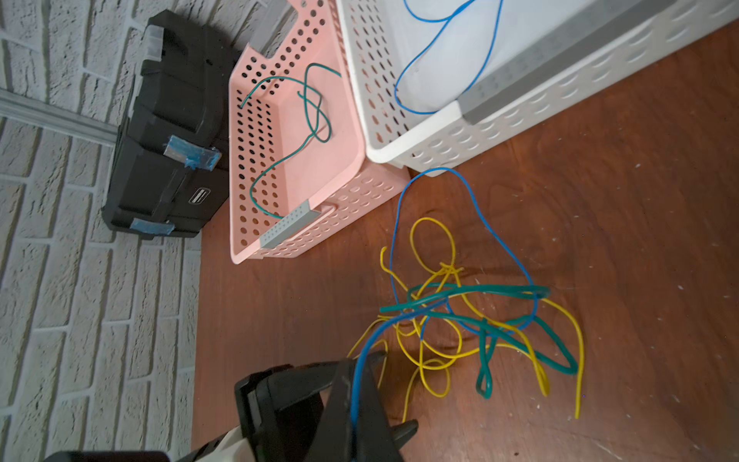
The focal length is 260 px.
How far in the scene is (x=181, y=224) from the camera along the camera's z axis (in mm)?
578

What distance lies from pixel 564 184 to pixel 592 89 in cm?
5.4

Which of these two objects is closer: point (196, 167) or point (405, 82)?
point (405, 82)

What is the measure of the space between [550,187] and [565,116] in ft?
0.149

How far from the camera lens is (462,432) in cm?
18.5

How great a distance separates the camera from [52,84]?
52.0 cm

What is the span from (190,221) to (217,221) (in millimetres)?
71

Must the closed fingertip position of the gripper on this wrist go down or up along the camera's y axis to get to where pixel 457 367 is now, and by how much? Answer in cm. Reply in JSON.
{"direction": "down", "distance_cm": 4.8}

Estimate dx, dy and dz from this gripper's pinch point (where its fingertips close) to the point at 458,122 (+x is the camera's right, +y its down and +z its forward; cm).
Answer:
(5.6, -10.4, 4.8)

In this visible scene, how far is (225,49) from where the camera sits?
42.8cm

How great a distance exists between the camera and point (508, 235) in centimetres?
18.5

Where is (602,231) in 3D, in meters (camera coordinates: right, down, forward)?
(0.146, 0.003, 0.153)

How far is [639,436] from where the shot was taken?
133 mm

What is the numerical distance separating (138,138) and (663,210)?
21.72 inches

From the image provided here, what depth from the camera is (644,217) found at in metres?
0.143

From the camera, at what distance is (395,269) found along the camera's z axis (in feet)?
0.793

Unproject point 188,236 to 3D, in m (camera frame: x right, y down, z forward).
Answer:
(-0.408, 0.022, 0.629)

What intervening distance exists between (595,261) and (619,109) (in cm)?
8.7

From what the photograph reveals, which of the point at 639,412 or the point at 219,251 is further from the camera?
the point at 219,251

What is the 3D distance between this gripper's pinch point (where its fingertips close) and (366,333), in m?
0.165

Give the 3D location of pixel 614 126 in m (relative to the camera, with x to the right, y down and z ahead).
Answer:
(0.156, -0.056, 0.156)

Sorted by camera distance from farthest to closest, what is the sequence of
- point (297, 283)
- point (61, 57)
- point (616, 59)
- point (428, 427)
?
point (61, 57)
point (297, 283)
point (428, 427)
point (616, 59)

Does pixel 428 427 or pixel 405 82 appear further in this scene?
pixel 405 82

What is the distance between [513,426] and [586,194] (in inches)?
5.71

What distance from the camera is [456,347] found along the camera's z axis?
19.6cm

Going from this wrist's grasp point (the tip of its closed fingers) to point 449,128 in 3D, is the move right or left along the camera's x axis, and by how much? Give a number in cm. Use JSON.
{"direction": "right", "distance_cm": 5.3}

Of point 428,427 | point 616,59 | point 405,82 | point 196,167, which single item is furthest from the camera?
point 196,167
